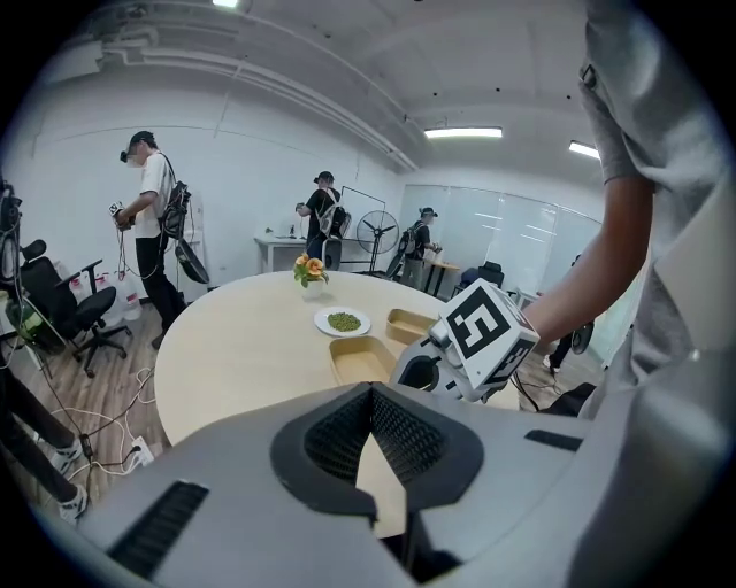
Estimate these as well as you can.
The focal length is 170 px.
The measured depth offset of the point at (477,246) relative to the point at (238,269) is 0.9 m.
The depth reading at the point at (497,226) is 2.8 m.
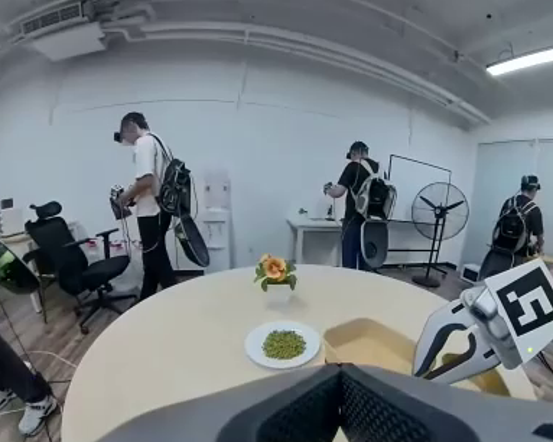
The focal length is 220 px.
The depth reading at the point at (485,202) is 2.6 m.
